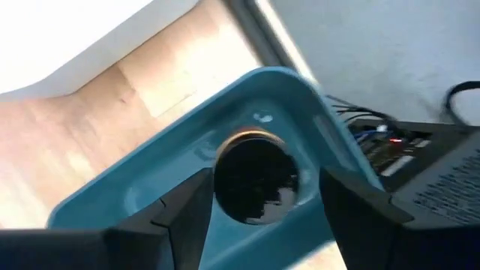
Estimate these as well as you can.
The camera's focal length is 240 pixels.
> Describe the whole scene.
A wrist or gripper camera looks down at a teal container with a round, dark-topped object inside it. A light wooden surface and a white object are at the upper left, with a grey area at the upper right. Some dark equipment and cables are on the right, and the picture is rather blurry.
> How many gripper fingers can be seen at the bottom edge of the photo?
Two gripper fingers can be seen at the bottom edge.
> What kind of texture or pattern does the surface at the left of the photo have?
It has a light brown wood-like look, with thin lines like seams between boards.
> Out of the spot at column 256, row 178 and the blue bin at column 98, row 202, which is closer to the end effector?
That's the spot at column 256, row 178.
